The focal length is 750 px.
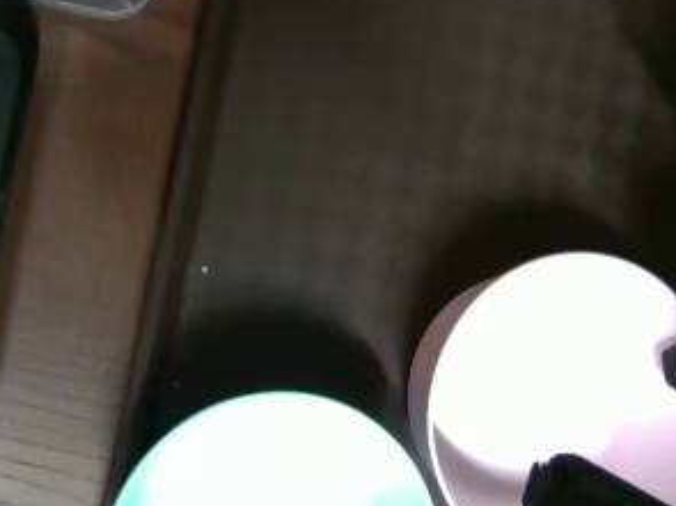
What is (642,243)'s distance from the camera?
0.361 metres

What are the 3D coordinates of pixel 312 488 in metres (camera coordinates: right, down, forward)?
(-0.011, 0.094, 0.300)

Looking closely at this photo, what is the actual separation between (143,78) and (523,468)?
0.228m

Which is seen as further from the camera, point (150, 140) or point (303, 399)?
point (150, 140)

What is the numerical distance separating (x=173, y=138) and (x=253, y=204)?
0.042 m

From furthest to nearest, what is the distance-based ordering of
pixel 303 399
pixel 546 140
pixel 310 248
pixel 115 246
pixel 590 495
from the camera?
1. pixel 546 140
2. pixel 310 248
3. pixel 115 246
4. pixel 303 399
5. pixel 590 495

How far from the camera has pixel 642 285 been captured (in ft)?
1.004

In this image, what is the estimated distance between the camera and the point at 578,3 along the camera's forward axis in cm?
35.1

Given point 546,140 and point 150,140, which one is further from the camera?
point 546,140

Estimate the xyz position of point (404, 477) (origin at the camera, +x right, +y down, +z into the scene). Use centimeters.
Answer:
(2.2, 8.0, 27.7)

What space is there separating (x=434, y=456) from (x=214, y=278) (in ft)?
0.357

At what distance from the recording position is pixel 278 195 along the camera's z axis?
0.307 m

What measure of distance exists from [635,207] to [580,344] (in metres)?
0.072

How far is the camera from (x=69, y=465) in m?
0.281

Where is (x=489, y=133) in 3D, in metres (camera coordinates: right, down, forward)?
(0.063, -0.052, 0.337)

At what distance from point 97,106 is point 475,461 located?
0.700 ft

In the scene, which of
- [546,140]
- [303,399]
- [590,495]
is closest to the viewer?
[590,495]

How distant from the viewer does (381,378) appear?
32.1 cm

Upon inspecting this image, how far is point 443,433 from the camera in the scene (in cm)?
32.1

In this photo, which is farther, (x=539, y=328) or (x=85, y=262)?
(x=539, y=328)

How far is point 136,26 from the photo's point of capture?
0.948 ft

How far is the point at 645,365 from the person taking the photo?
332mm

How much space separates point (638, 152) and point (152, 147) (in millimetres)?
218
